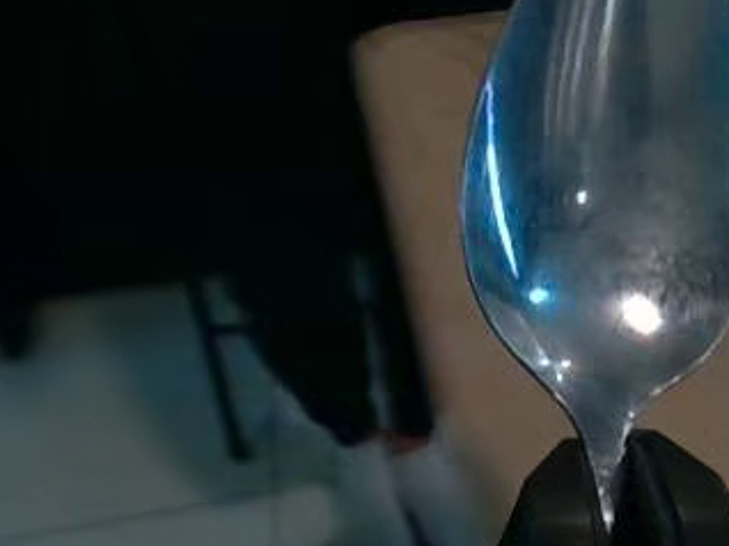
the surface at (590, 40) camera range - 0.124 meters
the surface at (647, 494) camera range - 0.084 meters
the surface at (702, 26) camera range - 0.125 meters
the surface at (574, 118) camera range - 0.121 meters
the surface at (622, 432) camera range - 0.107 meters
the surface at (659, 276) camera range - 0.114 meters
